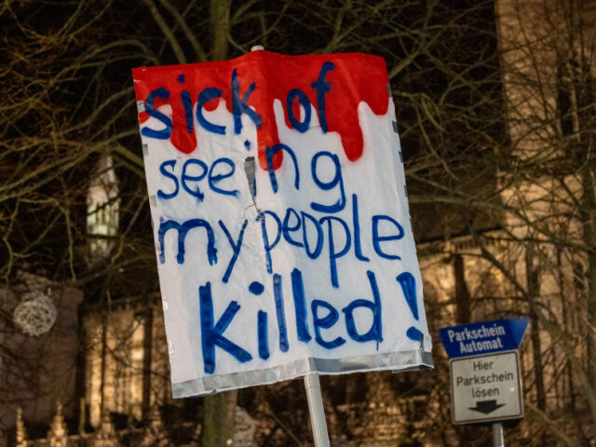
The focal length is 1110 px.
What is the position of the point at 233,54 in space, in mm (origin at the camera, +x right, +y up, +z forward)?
(-821, 2143, 14102)

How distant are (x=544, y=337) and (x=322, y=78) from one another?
17799 millimetres

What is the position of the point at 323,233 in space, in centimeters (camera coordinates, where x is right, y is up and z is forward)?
(11, -4, 471)

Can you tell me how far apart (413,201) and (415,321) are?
9.09 metres

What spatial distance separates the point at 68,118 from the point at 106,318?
341 centimetres

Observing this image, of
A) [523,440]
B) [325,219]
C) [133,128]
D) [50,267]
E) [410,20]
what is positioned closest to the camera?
[325,219]

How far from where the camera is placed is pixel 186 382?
4430 millimetres

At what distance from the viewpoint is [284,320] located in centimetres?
450

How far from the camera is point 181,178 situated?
15.7 feet

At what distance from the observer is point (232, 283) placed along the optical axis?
462 centimetres

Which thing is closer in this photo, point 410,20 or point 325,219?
point 325,219

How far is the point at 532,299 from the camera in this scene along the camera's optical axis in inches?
596

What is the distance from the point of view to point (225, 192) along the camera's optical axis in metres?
4.77

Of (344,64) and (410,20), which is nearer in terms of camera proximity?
(344,64)

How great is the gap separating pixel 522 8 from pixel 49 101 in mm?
10348

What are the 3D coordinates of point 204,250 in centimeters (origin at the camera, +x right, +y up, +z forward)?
(-39, -11, 467)

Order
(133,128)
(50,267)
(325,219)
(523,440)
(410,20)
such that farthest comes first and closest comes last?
(50,267) → (523,440) → (410,20) → (133,128) → (325,219)

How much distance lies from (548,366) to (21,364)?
44.5 feet

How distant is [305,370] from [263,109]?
47.1 inches

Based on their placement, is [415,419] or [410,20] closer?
[410,20]

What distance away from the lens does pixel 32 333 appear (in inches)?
824

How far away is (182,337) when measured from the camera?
4.52 meters

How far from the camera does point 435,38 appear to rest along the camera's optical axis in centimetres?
1332
